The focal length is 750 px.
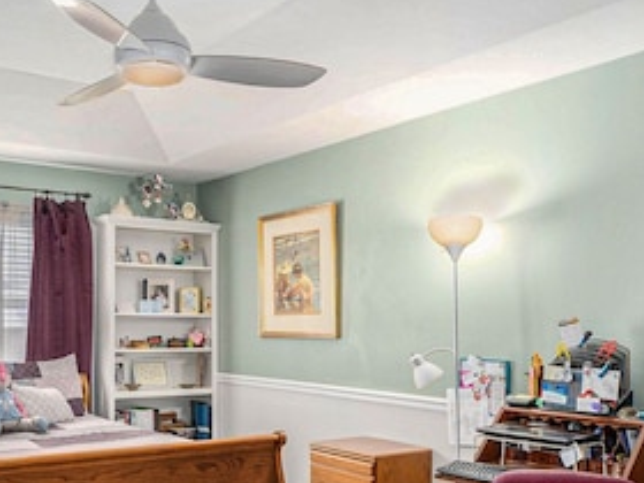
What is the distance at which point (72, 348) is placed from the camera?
5.17 m

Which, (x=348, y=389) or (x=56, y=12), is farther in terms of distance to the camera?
(x=348, y=389)

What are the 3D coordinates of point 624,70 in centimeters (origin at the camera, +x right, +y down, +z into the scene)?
(130, -74, 376)

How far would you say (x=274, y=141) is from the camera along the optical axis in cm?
495

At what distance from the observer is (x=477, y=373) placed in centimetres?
411

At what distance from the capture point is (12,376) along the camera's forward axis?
15.5 feet

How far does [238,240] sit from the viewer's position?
5.86m

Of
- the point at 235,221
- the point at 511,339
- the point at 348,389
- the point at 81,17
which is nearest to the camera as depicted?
the point at 81,17

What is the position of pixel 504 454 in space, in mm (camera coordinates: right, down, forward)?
(837, 1010, 3653)

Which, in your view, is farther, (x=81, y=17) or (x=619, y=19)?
(x=619, y=19)

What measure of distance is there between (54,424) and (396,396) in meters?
2.11

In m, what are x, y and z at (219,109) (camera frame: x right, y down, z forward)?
(-0.64, -0.79, 4.60)

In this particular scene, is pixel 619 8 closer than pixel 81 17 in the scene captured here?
No

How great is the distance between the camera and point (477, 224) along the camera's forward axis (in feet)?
13.0

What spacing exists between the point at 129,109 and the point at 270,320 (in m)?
1.81

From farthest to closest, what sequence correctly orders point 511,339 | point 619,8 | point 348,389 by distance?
1. point 348,389
2. point 511,339
3. point 619,8

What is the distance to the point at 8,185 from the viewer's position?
513 centimetres

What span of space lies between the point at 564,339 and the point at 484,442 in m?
0.61

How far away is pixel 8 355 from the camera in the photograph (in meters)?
4.96

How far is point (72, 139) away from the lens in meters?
4.80

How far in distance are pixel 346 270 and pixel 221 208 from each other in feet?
4.98

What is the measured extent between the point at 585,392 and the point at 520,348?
62cm

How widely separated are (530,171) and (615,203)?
0.48m
